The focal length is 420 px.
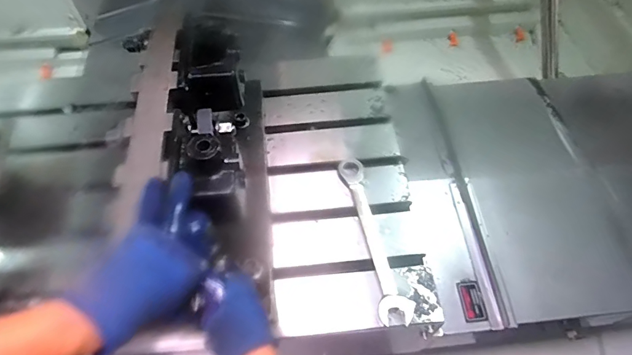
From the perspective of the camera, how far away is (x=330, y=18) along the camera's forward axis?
1697mm

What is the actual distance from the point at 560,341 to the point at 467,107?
28.73 inches

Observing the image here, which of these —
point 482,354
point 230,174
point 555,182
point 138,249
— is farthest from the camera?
point 482,354

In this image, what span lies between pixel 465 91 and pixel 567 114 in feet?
0.78

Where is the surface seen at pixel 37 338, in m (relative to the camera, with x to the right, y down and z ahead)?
(-0.196, 0.113, 0.298)

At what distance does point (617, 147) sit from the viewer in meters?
1.02

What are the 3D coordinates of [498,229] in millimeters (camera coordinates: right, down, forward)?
(354, 101, 820)

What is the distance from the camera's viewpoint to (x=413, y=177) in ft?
2.95

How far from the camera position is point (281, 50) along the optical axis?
1712mm

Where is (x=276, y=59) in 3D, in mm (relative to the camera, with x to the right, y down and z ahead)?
(-161, -481, 1716)

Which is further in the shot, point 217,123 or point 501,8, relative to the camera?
point 501,8

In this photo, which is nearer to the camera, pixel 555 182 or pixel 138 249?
pixel 138 249

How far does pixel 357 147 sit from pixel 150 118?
404 mm

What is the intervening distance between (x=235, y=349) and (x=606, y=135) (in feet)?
3.41

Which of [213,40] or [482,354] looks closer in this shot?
[213,40]

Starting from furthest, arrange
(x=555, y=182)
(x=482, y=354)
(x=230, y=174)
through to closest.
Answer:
(x=482, y=354)
(x=555, y=182)
(x=230, y=174)

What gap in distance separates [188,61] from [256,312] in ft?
1.22

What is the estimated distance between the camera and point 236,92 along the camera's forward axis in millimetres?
646

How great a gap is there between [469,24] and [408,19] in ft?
0.90

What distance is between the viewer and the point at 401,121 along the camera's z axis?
96.3 centimetres

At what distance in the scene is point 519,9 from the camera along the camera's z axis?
5.955 ft

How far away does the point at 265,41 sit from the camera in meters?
1.69

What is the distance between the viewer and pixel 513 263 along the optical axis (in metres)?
0.79
